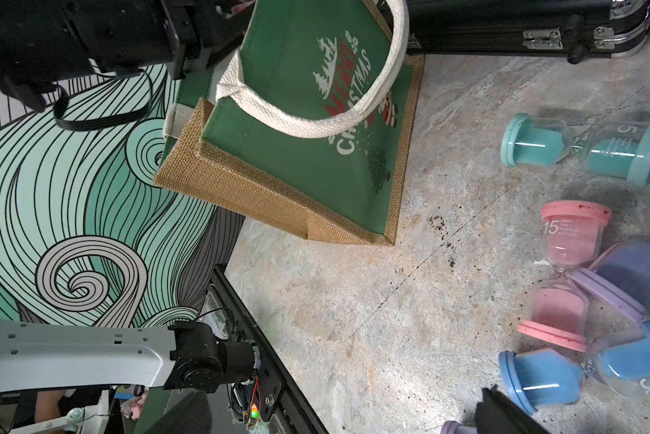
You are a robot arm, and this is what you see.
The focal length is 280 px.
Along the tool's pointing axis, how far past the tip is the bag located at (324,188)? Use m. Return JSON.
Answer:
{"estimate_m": 0.223}
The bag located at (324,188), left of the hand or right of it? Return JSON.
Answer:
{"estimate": "left"}
